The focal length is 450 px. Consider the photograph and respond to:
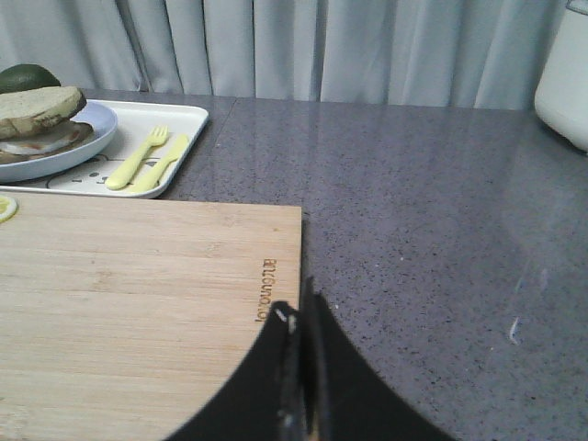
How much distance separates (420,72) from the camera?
71.7 cm

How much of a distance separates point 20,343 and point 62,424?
72mm

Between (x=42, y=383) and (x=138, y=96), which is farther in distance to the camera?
(x=138, y=96)

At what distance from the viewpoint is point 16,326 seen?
29.1cm

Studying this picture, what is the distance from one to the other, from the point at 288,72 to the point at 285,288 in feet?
1.639

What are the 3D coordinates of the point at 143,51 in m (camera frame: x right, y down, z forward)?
(-0.235, -0.252, 0.728)

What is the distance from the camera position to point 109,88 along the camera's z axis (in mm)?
773

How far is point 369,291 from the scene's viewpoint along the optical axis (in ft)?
1.166

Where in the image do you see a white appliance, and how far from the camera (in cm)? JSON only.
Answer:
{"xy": [565, 74], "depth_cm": 57.5}

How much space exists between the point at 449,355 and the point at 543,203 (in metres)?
0.267

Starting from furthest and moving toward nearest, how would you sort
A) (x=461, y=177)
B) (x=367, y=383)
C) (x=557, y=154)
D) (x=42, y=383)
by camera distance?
(x=557, y=154) → (x=461, y=177) → (x=42, y=383) → (x=367, y=383)

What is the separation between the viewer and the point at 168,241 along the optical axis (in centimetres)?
37.5

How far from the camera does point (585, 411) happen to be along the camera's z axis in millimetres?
271

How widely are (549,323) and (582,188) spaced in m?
0.257

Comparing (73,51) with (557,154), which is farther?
(73,51)

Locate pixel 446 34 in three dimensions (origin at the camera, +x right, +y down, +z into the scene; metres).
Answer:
(0.232, -0.262, 0.682)

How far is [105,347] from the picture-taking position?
27.9 centimetres

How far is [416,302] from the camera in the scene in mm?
346
